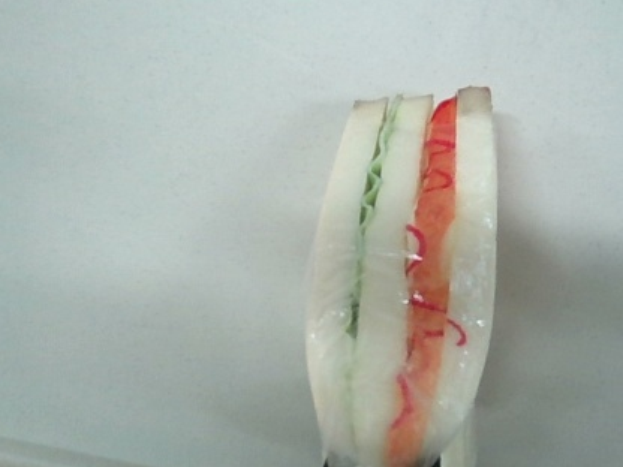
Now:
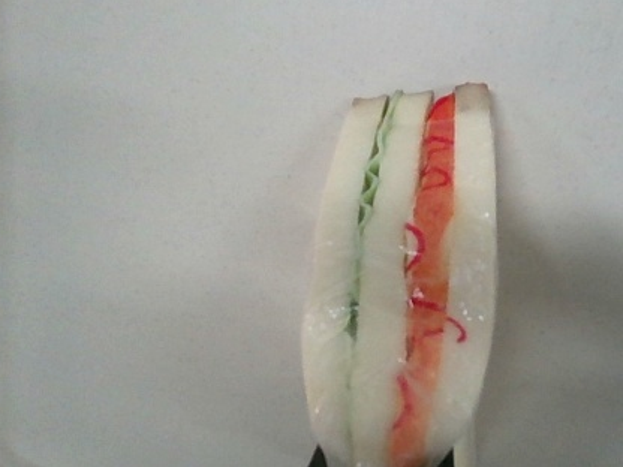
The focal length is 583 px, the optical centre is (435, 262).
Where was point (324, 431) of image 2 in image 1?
moved
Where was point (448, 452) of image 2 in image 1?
on the gripper
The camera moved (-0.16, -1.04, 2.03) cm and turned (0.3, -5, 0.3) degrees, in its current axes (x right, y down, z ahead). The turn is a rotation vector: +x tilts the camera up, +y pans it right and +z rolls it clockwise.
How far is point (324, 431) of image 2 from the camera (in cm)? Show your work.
In image 1: it moved, so can't triangulate
Estimated depth ≈ 13.0 cm
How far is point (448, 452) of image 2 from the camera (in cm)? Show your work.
In image 1: it moves with the camera, so can't triangulate
Estimated depth ≈ 13.4 cm
